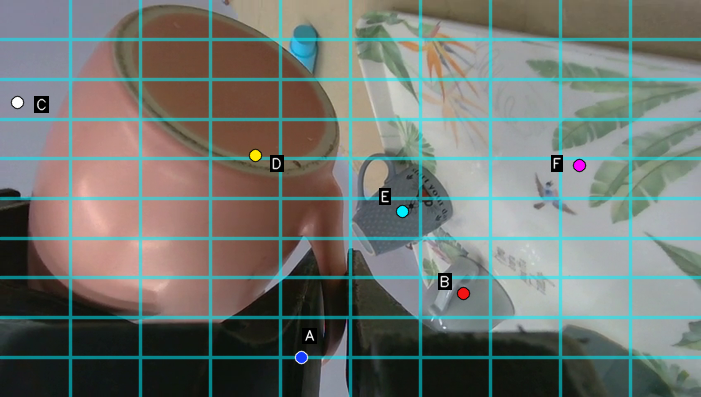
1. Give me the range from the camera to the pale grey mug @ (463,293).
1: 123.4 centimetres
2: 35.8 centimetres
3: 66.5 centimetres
2
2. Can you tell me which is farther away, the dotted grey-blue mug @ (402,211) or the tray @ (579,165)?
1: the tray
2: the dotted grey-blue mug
2
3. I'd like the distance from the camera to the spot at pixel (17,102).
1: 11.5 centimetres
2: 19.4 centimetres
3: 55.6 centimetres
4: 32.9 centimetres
3
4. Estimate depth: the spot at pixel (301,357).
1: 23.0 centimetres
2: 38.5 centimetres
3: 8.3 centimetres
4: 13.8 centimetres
3
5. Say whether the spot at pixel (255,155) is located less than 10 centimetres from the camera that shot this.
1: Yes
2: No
1
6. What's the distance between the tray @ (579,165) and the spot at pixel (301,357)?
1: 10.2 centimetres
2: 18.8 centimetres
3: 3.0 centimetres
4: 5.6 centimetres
2
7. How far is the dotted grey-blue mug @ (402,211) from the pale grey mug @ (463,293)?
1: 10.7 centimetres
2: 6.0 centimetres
1
